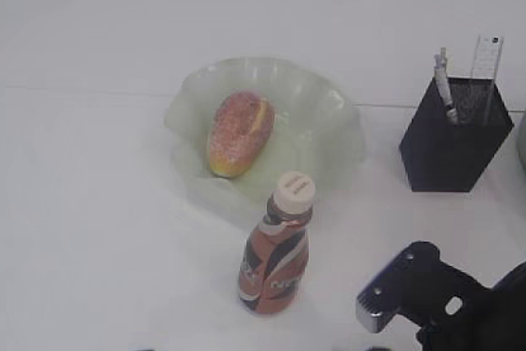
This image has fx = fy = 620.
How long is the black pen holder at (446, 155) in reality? 131 millimetres
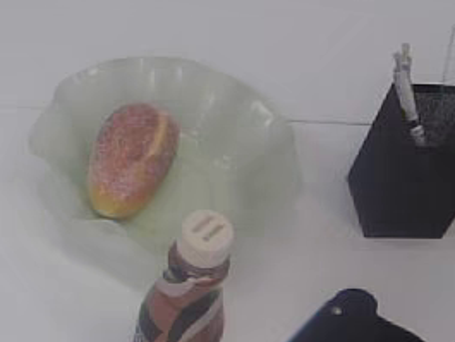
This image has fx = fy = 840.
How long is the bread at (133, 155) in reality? 98 millimetres
